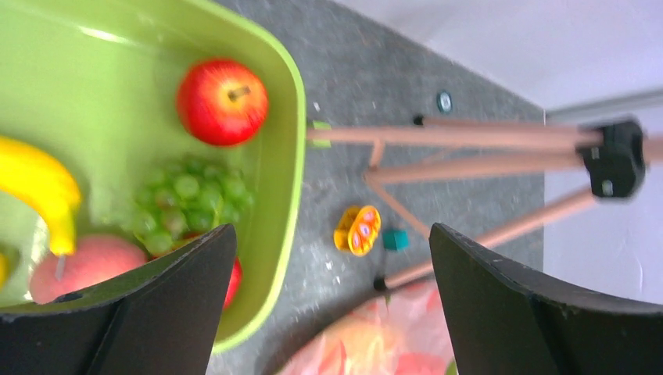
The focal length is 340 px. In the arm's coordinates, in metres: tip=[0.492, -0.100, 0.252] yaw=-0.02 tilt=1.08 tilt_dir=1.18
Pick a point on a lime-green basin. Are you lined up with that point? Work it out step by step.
Lime-green basin: at (289, 156)
Spot straight below the gripper: (203, 224)
Offset right in the picture ≈ 0.055 m
Offset up in the picture ≈ 0.062 m
Picture right, in the arm's axes = (cos(yaw), sin(yaw)) = (cos(-0.02), sin(-0.02)) = (1.000, -0.020)
Picture up, in the arm's axes = (-sin(yaw), cos(yaw)) = (0.020, 1.000)
Move = offset right · picture right + offset up · picture up = 0.055 · (1.000, -0.020) + 0.062 · (0.020, 1.000) = (0.056, 0.061) m
Goal = tip + move = (0.492, -0.100) + (0.056, 0.061) = (0.548, -0.039) m
Distance to move = √(0.056² + 0.061²) = 0.083 m
Lined up (within 0.02 m)? 0.083 ≥ 0.02, so no
